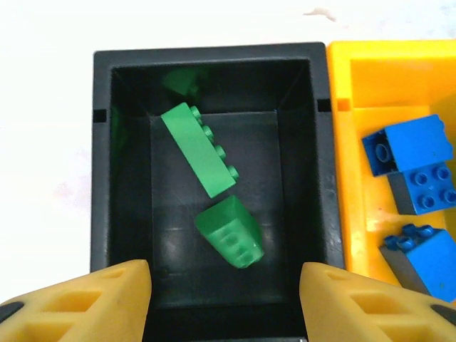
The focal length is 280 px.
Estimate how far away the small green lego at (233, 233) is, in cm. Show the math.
True span ≈ 4.4 cm
Edges: (212, 207), (256, 261)
Span in the image = √((256 - 212)² + (261 - 207)²) = 70 px
Depth = focal length × true span / span in the image = 280 × 4.4 / 70 = 17.6 cm
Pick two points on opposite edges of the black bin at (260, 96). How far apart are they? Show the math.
True span ≈ 11.6 cm
Edges: (92, 200), (335, 190)
Span in the image = √((335 - 92)² + (200 - 190)²) = 243 px
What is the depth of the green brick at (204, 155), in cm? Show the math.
True span ≈ 6.2 cm
Edges: (175, 107), (226, 189)
Span in the image = √((226 - 175)² + (189 - 107)²) = 97 px
Depth = focal length × true span / span in the image = 280 × 6.2 / 97 = 17.9 cm
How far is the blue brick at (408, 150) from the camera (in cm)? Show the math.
True span ≈ 3.1 cm
Edges: (401, 122), (413, 168)
Span in the image = √((413 - 401)² + (168 - 122)²) = 48 px
Depth = focal length × true span / span in the image = 280 × 3.1 / 48 = 18.1 cm
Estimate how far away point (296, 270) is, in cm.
18.8
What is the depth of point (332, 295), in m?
0.069
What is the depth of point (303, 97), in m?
0.152
